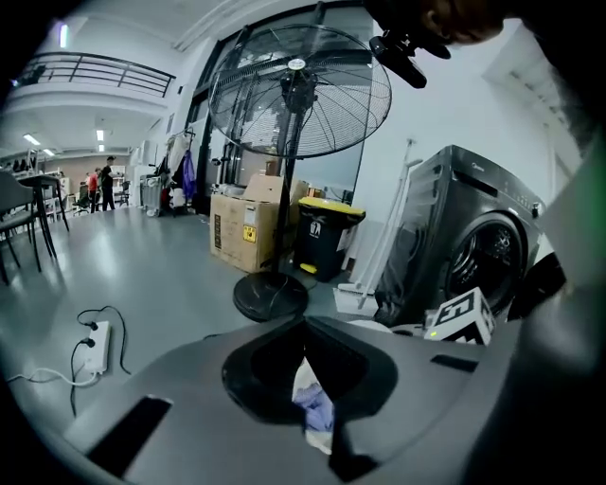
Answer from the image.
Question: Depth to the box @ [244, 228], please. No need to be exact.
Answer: ~33 in

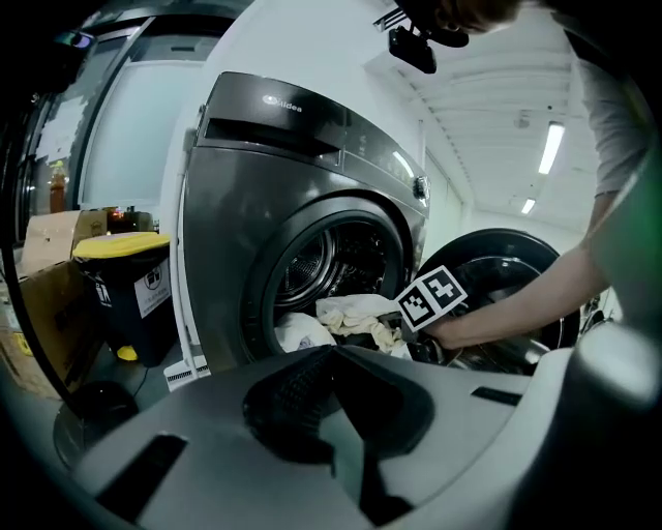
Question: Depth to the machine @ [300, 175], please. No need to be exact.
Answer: ~8 in

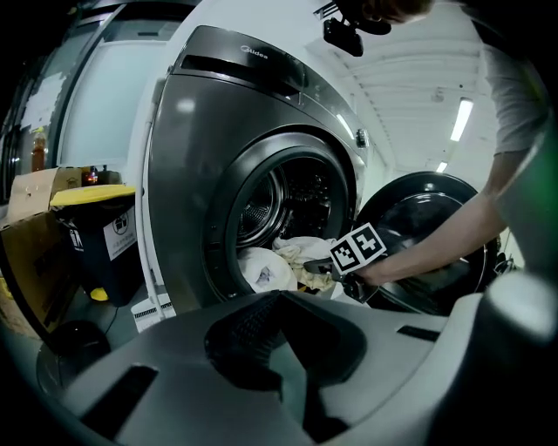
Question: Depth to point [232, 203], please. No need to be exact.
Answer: ~7 in

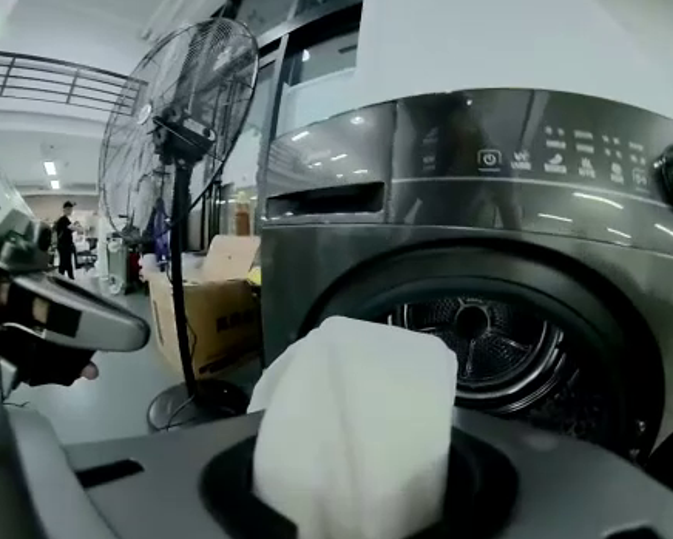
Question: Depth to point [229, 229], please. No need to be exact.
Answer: ~88 in

